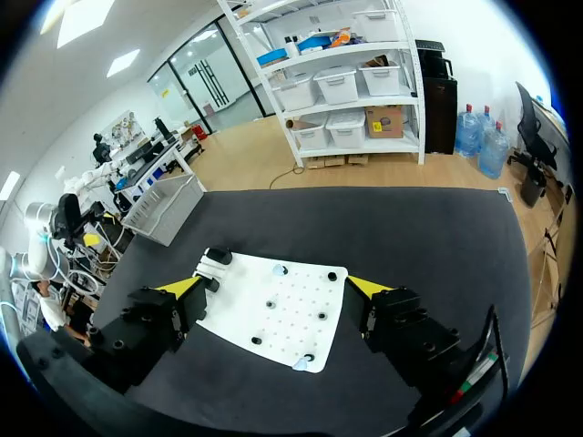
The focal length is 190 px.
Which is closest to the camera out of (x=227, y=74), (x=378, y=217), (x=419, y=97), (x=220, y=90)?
(x=378, y=217)

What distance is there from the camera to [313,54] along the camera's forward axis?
97.0 centimetres

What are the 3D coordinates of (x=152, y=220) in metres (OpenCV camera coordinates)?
(-0.516, 0.033, 0.657)

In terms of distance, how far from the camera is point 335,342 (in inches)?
7.89

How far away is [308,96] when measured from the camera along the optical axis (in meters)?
1.26

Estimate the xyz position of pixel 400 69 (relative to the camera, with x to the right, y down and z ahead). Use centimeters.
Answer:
(108.9, -130.0, 112.2)

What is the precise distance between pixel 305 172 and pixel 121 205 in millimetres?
2975

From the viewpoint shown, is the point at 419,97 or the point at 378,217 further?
the point at 419,97

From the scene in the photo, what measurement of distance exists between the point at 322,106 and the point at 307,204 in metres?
1.21

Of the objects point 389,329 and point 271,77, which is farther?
point 271,77

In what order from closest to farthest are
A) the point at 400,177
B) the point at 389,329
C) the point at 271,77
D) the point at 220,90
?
1. the point at 389,329
2. the point at 400,177
3. the point at 271,77
4. the point at 220,90

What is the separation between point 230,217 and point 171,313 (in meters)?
0.41

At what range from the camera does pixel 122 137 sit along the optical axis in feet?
10.03

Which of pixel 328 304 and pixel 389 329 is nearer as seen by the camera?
pixel 389 329

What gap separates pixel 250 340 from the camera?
0.780 ft

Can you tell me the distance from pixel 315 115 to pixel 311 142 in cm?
28.9

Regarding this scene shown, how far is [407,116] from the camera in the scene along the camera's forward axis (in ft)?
4.75

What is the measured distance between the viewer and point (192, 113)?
152.08 inches

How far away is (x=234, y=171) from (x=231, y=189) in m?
0.38

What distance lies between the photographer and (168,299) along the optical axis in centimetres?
6.6

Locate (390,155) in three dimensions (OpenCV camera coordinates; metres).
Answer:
(1.003, -0.524, 1.500)

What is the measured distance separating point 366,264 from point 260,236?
209 mm

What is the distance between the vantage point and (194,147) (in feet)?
11.54
